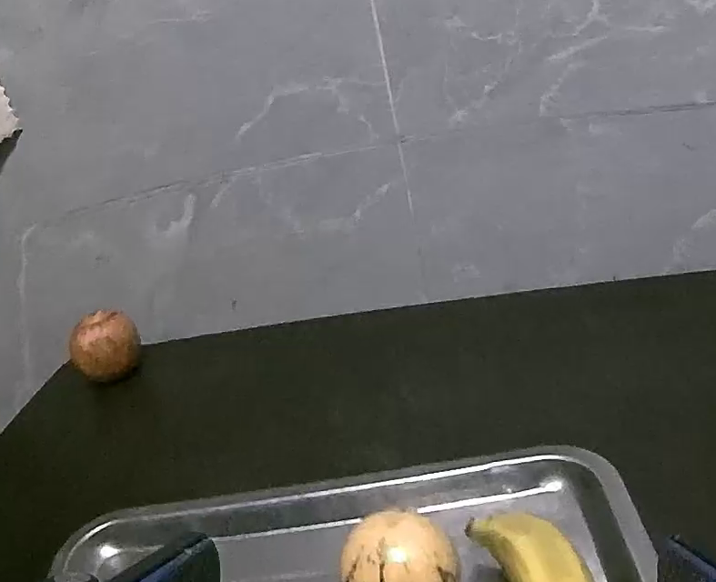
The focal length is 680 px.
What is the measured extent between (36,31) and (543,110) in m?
0.452

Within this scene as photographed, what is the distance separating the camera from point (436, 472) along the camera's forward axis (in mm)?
367

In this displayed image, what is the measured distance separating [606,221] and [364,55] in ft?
0.814

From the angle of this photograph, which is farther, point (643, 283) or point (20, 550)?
point (643, 283)

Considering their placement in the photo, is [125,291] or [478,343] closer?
[478,343]

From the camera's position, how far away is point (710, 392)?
39.4 centimetres

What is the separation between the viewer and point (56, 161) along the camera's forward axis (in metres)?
0.595

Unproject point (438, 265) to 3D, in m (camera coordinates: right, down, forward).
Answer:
(0.070, -0.022, 0.598)

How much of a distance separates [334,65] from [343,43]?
2.0cm

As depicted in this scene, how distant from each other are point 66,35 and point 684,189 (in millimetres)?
559

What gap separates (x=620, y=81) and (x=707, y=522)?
1.192 ft

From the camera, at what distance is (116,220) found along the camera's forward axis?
61.3 cm

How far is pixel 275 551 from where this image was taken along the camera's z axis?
351 millimetres

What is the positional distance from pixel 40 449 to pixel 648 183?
21.80 inches

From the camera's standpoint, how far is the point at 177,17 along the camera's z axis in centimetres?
53.3

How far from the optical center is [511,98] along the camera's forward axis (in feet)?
1.746

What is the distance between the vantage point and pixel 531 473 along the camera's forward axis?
35.9cm

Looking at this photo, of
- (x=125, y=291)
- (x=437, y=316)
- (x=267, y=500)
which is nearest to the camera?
(x=267, y=500)

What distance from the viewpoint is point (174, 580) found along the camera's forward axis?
11.0cm

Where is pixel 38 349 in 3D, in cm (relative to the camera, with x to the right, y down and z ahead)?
(-34.7, 5.3, 68.2)

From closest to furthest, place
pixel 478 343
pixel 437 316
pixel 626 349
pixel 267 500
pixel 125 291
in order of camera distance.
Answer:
1. pixel 267 500
2. pixel 626 349
3. pixel 478 343
4. pixel 437 316
5. pixel 125 291

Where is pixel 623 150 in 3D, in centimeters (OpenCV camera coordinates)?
(21.8, -12.3, 53.6)

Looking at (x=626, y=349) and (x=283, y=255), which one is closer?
(x=626, y=349)
